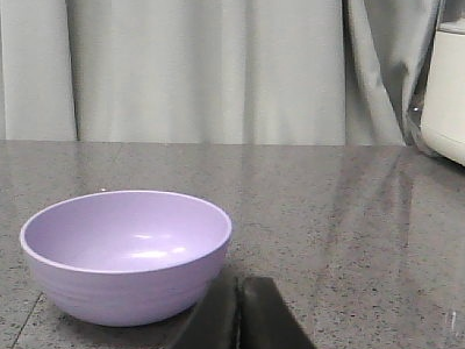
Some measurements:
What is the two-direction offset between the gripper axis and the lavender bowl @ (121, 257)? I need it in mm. left: 86 millimeters, down: 139 millimeters
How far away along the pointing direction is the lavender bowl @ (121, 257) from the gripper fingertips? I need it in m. 0.277 meters
